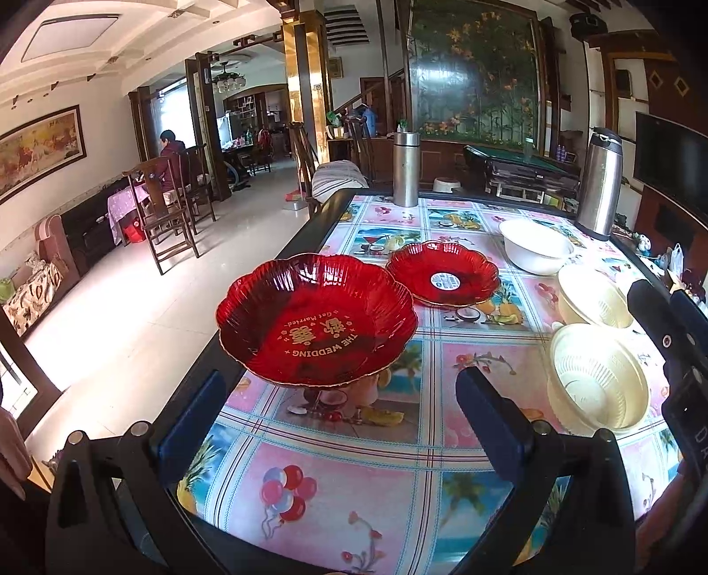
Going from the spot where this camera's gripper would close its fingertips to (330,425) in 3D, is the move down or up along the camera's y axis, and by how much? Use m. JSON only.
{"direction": "down", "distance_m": 0.082}

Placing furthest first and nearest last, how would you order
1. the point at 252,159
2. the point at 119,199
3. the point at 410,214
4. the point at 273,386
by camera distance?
the point at 252,159 → the point at 119,199 → the point at 410,214 → the point at 273,386

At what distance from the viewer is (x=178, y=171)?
2348mm

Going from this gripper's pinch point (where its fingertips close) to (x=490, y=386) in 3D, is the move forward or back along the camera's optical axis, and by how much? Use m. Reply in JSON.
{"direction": "back", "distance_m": 0.045}

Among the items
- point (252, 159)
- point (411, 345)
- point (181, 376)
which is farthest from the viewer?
point (252, 159)

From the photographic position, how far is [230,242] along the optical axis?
2495 mm

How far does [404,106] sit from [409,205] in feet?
9.781

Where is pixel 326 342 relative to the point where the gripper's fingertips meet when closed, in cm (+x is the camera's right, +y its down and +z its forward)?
(-1.4, 2.3, 16.3)

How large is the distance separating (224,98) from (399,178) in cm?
646.0

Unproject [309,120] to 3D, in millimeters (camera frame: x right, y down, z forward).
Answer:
(-378, -2116, 2917)

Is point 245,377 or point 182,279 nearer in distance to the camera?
point 245,377

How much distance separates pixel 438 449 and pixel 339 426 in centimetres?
8.6

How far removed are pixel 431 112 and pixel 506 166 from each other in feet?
5.588

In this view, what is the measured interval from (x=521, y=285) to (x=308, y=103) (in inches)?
134.40

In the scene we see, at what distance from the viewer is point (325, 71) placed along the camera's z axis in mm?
2623

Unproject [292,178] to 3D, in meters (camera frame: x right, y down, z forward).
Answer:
(-0.846, -1.996, 4.563)

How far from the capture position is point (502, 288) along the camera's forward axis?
0.353m

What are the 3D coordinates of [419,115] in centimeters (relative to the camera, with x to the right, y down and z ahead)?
(98.5, -214.7, 276.4)

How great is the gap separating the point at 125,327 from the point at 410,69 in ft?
12.930

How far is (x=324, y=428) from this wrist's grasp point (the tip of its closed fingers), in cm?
11.7

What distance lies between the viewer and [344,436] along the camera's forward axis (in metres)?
0.203

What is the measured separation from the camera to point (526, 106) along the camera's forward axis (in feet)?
7.498

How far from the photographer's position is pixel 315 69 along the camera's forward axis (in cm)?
250.6

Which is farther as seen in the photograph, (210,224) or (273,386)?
(210,224)

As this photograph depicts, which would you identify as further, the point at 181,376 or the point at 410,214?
the point at 181,376

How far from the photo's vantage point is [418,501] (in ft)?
0.478

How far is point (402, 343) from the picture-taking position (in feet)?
0.793
